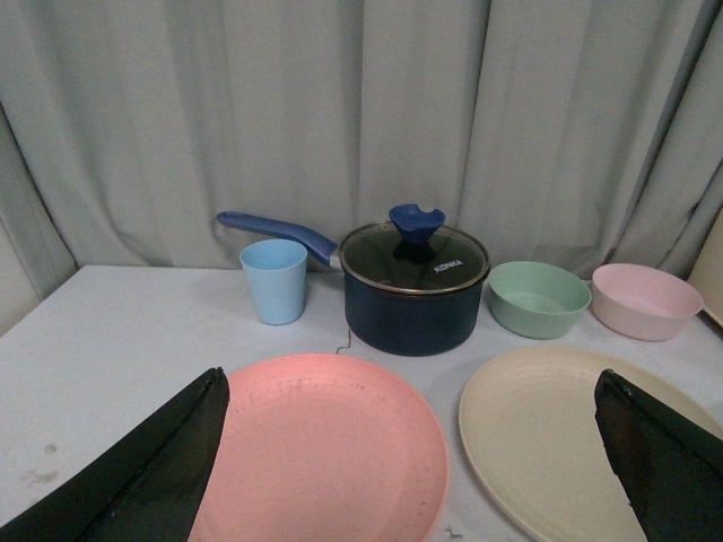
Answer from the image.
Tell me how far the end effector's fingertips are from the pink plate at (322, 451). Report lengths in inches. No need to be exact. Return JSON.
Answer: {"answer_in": 12}
